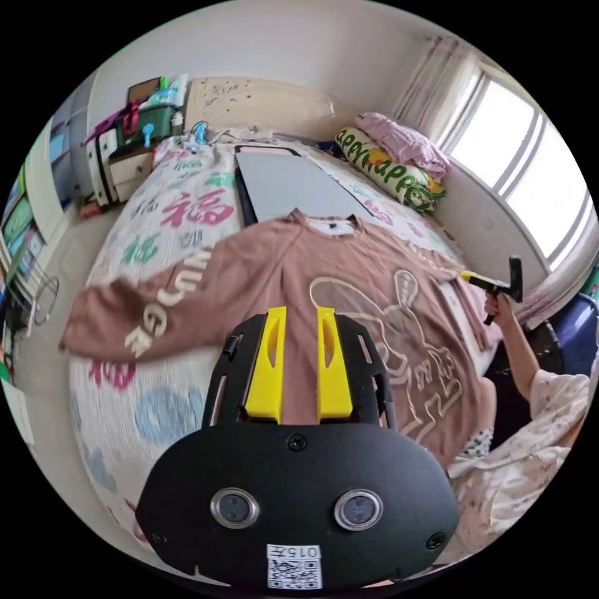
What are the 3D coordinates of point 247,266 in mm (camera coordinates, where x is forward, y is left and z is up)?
(363, 116, 84)

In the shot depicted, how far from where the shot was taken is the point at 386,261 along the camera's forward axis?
1.689 ft

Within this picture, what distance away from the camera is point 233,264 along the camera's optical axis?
358mm

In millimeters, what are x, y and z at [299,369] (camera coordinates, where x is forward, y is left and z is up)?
(287, 3, -109)

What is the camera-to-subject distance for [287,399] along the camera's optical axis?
0.257m

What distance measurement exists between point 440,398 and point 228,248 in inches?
25.59

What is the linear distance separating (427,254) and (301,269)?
2.338 feet

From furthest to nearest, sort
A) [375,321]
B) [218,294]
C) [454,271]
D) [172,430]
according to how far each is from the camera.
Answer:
[454,271]
[375,321]
[218,294]
[172,430]

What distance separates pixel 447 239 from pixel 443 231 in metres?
0.164

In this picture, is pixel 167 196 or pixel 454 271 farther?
pixel 454 271

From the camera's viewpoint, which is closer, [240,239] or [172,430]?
[172,430]

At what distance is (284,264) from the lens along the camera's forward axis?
0.388 metres

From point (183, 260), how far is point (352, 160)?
179.4 cm

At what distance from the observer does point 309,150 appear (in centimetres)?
125.0

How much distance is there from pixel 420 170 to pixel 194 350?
69.60 inches

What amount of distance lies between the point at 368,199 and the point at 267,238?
0.777 metres

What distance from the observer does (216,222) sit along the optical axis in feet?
1.441

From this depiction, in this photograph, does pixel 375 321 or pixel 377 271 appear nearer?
pixel 375 321

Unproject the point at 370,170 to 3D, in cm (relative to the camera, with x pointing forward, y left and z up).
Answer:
(117.2, -59.8, 116.2)

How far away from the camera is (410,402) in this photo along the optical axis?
0.301 metres

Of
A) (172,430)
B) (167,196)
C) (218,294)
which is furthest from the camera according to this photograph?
(167,196)

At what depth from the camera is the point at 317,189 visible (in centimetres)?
69.0

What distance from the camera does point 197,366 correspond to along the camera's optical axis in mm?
255
